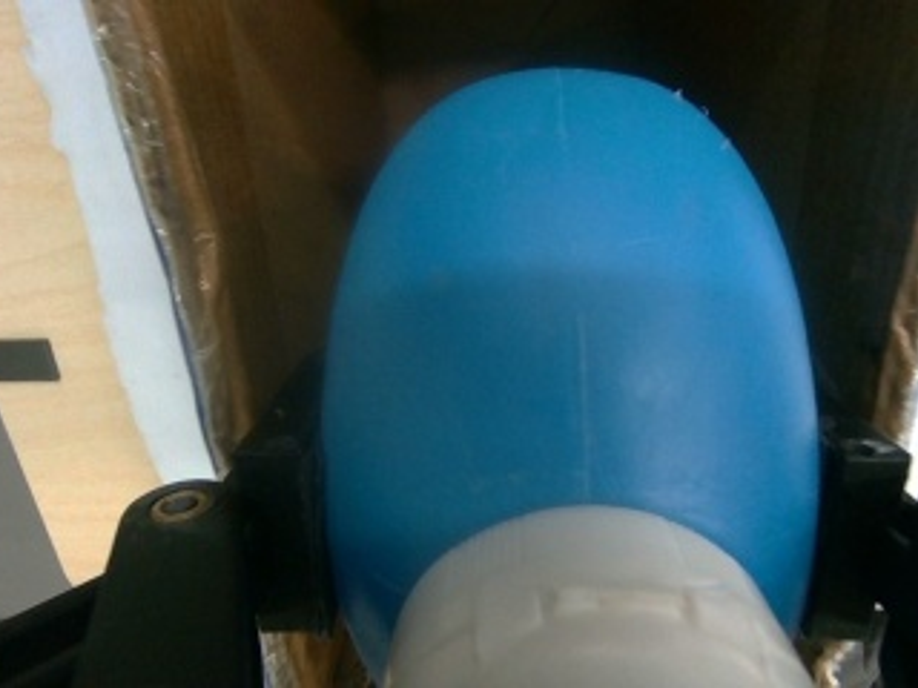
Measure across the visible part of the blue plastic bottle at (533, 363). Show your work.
True size: about 5.8 cm
Endpoints: (326, 388), (802, 332)
Size in pixels = sqrt((802 - 326)^2 + (388 - 332)^2) = 479 px
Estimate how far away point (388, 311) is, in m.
0.073
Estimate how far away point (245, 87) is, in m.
0.100
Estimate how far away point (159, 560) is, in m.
0.062
